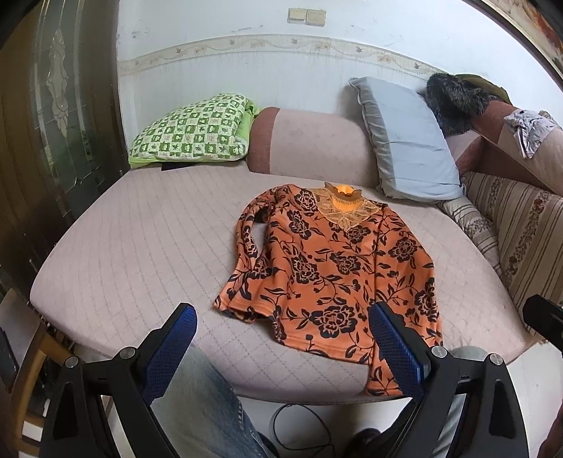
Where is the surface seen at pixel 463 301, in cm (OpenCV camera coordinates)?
(50.0, 19.3, 45.5)

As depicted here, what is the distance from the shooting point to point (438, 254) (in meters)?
0.62

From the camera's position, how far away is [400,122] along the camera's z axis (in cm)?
81.1

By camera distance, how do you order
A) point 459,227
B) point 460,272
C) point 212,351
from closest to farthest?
point 212,351
point 460,272
point 459,227

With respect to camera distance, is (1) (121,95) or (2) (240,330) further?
(1) (121,95)

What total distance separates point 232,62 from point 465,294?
133.6 cm

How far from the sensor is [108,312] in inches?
16.50

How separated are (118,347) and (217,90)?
3.790 ft

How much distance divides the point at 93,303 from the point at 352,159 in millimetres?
1054

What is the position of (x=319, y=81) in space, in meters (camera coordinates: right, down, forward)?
(0.182, -0.716, 0.936)

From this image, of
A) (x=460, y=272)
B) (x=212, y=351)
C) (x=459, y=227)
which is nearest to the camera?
(x=212, y=351)

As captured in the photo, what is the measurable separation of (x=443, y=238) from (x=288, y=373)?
703 mm

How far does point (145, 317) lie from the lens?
426 mm

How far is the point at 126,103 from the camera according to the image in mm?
920

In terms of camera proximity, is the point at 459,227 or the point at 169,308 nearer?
the point at 169,308

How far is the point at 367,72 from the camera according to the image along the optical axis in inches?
34.53

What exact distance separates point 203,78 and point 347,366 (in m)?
1.30

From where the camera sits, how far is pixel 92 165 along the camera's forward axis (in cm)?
81.0

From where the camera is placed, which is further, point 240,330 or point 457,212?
point 457,212

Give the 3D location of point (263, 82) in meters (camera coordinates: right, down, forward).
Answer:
(-0.088, -0.720, 0.961)

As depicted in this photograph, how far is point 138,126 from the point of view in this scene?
107.9cm

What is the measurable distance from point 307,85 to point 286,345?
3.557ft

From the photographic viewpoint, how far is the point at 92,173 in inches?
32.33
